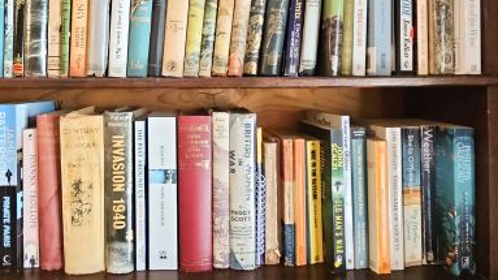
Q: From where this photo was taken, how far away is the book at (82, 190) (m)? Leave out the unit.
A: 0.854
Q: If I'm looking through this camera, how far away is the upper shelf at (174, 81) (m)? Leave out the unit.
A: 0.842
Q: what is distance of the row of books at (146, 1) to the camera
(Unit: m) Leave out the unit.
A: 0.863
